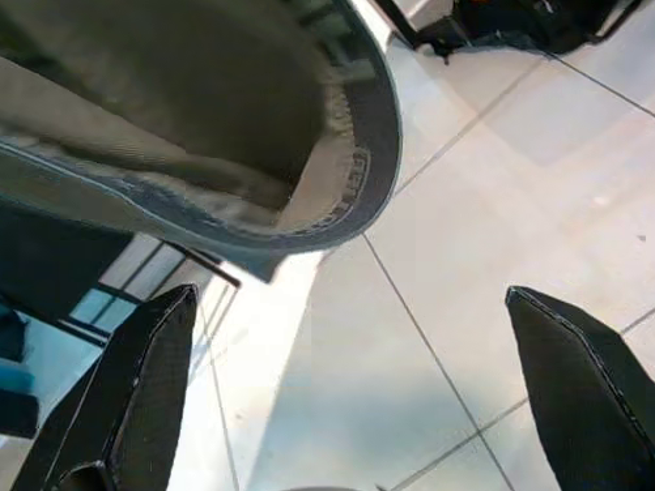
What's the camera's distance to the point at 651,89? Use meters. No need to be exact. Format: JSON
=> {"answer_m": 0.86}
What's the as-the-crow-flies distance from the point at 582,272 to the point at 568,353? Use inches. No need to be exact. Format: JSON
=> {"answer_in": 32}
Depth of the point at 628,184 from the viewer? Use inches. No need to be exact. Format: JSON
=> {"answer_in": 33}
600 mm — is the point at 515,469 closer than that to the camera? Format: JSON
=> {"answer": false}
